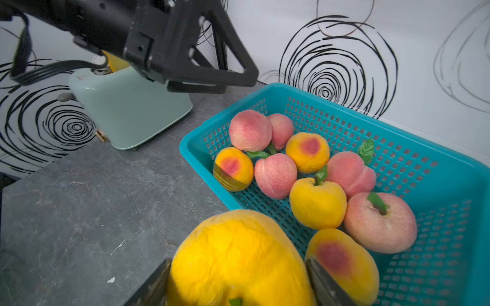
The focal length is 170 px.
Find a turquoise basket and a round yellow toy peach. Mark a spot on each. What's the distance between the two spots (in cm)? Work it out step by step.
Turquoise basket: at (439, 273), depth ≈ 17.1 cm
Round yellow toy peach: at (233, 166), depth ≈ 28.9 cm
Difference in the image plane ≈ 22.9 cm
Depth difference = 28.9 − 17.1 = 11.8 cm
Total distance = √(difference in the image plane² + depth difference²) = √(22.9² + 11.8²) = 25.8 cm
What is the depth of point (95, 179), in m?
0.390
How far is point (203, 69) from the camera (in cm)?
13.1
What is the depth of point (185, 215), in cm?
31.6
